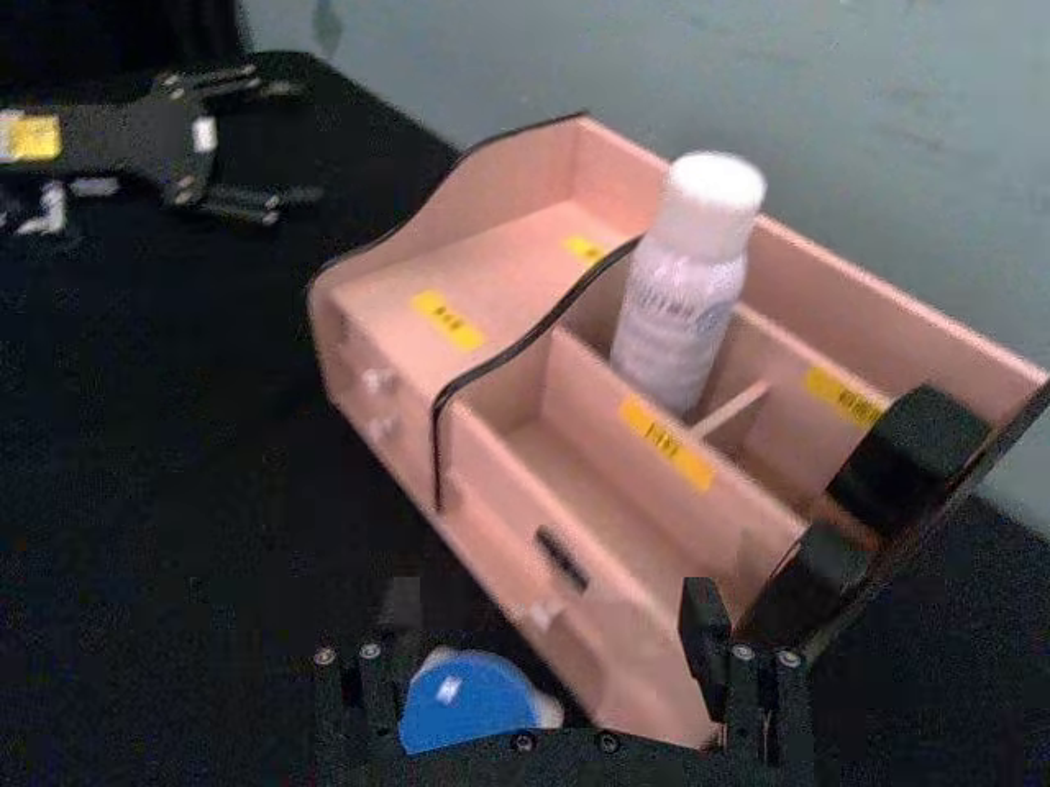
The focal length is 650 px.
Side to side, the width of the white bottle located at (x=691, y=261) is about 1.7 inches.
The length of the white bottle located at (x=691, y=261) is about 3.9 inches.
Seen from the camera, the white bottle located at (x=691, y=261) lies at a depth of 9.2 inches.
